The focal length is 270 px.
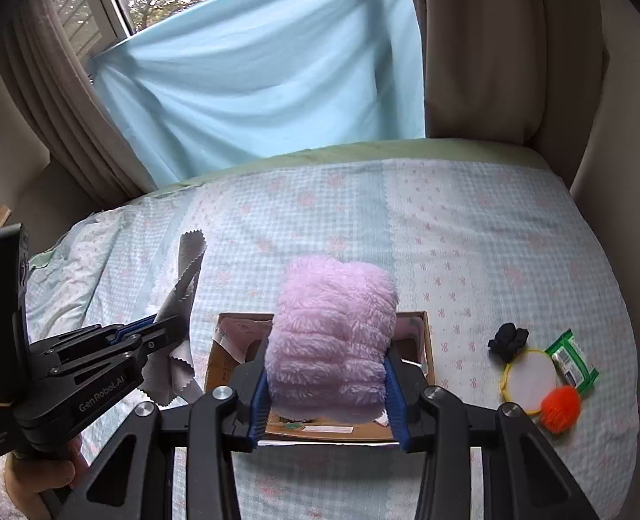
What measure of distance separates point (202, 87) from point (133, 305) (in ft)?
2.628

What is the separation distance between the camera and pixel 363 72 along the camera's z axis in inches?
29.23

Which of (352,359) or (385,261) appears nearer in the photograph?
(352,359)

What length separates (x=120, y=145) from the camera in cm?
80.7

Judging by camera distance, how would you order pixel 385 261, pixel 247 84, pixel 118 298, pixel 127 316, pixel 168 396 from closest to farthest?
pixel 168 396
pixel 385 261
pixel 127 316
pixel 118 298
pixel 247 84

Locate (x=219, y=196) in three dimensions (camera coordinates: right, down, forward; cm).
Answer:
(-30.5, -19.6, 76.2)

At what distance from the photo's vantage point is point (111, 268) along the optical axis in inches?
29.31

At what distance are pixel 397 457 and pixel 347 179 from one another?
0.606 metres

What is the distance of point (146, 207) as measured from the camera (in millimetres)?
859

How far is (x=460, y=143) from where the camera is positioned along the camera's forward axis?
0.662 metres

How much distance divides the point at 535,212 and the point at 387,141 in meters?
0.464

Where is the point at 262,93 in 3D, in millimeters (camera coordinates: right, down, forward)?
(-210, -606, 827)

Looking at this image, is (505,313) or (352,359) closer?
(352,359)

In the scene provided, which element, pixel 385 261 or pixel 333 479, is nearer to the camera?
pixel 333 479

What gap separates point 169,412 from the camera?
6.6 centimetres

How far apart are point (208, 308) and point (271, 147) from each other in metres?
0.745

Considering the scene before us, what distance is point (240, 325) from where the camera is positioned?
423mm

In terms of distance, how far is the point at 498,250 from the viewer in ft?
1.475

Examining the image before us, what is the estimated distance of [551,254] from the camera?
15.98 inches

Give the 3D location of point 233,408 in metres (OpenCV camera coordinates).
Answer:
(-0.027, 0.045, 0.070)

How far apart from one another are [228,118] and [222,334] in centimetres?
87.8

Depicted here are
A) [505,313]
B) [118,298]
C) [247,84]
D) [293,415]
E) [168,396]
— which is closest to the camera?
[293,415]

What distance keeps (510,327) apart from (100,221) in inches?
51.43
